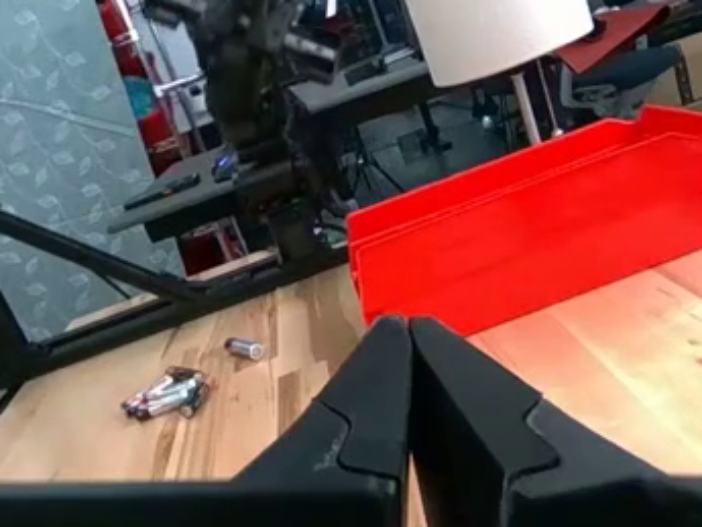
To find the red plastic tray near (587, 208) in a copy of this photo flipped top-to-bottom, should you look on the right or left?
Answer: right
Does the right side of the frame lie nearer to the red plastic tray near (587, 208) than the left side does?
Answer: yes
